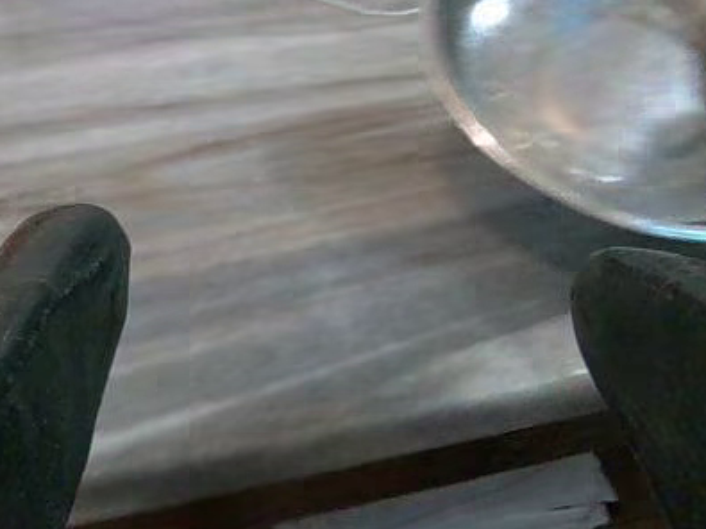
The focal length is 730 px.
**Question:** Is pixel [285, 361] nearer to the camera than pixel [90, 238], or the other way round?
**Answer:** pixel [90, 238]

**Question:** What's the 3D distance pixel [367, 120] to pixel [556, 510] (centimetres)?
**Answer:** around 53.3 cm

**Question:** Which one is closer to the lens, pixel [433, 218] or pixel [367, 120], in this image?
**Answer:** pixel [433, 218]

**Question:** pixel [320, 11] vs pixel [201, 136], which is further away
**Answer:** pixel [320, 11]

**Question:** How far off is pixel [556, 510] from whoever took this picture (centimetres)?
**Answer:** around 71.2 cm

